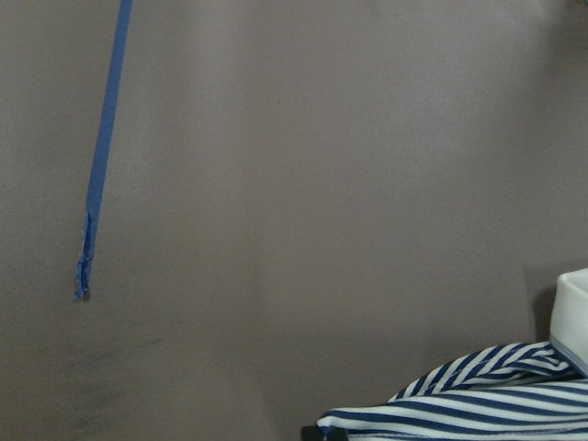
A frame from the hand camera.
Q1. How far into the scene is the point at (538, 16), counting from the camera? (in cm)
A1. I'd say 33.9 centimetres.

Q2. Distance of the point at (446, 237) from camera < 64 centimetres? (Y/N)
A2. Y

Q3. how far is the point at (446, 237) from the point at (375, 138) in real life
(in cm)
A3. Roughly 8.3 centimetres in a straight line.

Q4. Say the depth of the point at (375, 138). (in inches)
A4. Maybe 11.7 inches.

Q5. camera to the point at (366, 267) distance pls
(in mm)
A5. I'd estimate 262 millimetres.

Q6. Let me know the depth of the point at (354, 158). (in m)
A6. About 0.291 metres from the camera.

